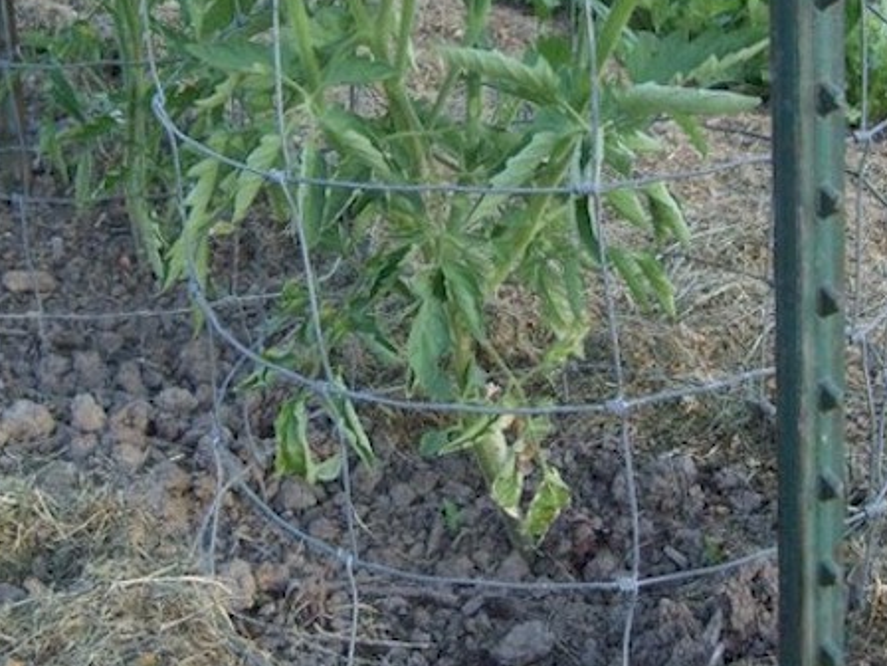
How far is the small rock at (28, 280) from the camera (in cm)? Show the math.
Edges: (2, 281), (55, 281)
Physical span ~ 9.1 cm
Span in pixels = 55 - 2 = 53 px
Focal length ~ 1880 px
Depth = focal length * physical span / span in pixels = 1880 * 9.1 / 53 = 322.8 cm
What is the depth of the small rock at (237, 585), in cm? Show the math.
Edges: (229, 561), (250, 610)
Physical span ~ 6.7 cm
Span in pixels = sqrt((250 - 229)**2 + (610 - 561)**2) = 53 px
Depth = focal length * physical span / span in pixels = 1880 * 6.7 / 53 = 237.7 cm
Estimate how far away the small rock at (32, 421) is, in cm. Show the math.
Edges: (1, 422), (56, 422)
Physical span ~ 8.0 cm
Span in pixels = 56 - 1 = 55 px
Depth = focal length * physical span / span in pixels = 1880 * 8.0 / 55 = 273.5 cm
